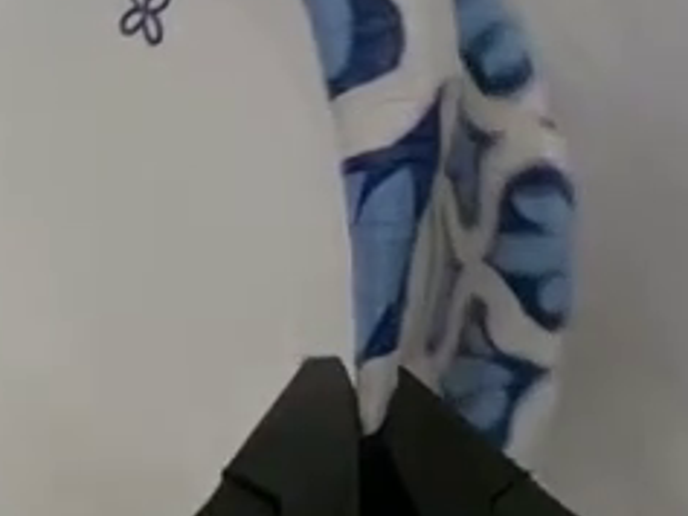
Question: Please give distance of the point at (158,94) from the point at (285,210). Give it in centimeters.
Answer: 2.9 cm.

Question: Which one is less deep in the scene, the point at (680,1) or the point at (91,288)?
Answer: The point at (91,288).

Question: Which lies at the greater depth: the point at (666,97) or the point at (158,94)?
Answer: The point at (666,97).

